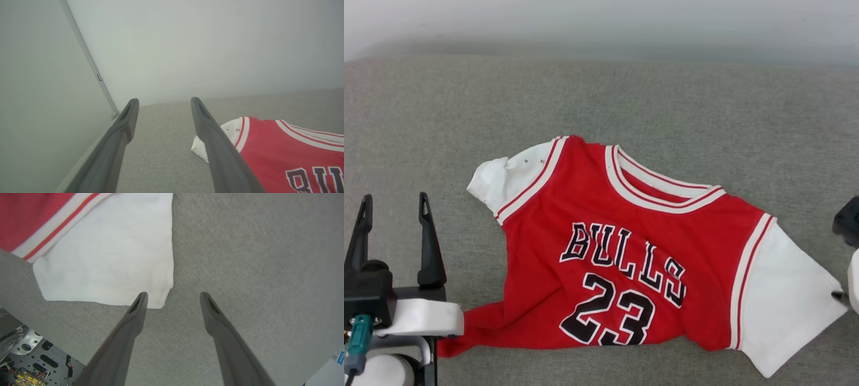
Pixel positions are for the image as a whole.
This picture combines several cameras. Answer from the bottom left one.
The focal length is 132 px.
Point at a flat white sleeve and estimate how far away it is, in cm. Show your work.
Location: (107, 260)
Opposite edges: (48, 250), (172, 250)
Size in the image = 172 - 48 = 124 px
Actual size ≈ 12.5 cm
Distance = focal length · actual size / size in the image = 132 · 12.5 / 124 = 13.3 cm
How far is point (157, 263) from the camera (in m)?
0.14
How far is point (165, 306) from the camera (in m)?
0.15
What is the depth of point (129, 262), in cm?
13.5
